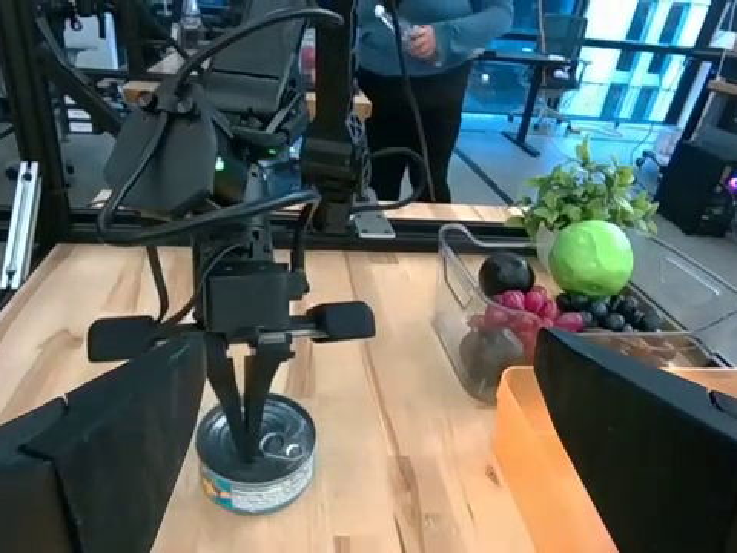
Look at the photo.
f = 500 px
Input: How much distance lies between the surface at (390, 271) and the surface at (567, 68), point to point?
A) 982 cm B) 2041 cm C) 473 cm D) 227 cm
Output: C)
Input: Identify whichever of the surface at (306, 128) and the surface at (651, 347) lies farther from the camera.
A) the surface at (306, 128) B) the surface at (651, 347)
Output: B)
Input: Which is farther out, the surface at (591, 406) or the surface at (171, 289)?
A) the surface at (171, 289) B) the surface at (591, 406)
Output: A)
